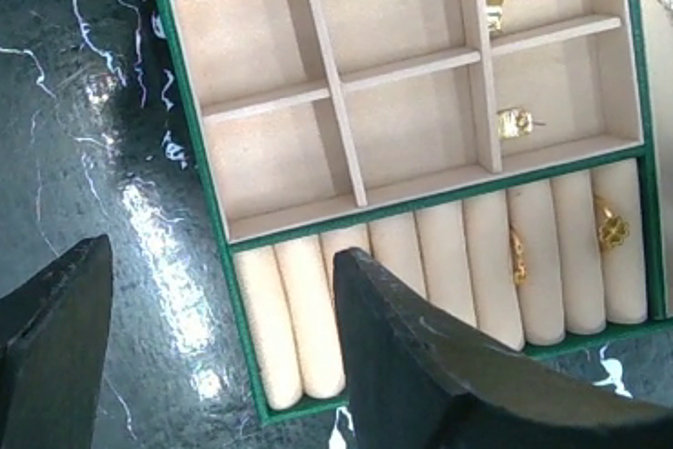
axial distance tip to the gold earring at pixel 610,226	61 millimetres.
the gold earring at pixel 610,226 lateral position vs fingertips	Right: 130 millimetres.
